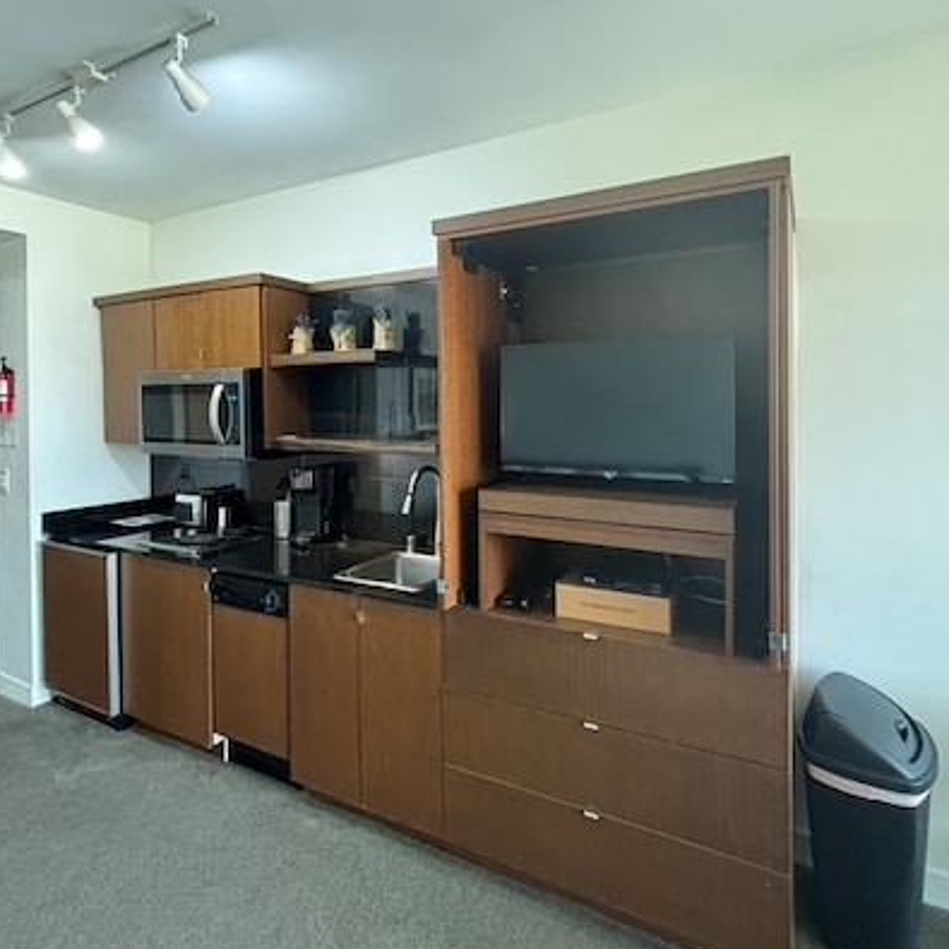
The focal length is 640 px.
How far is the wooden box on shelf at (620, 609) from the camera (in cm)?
190.9
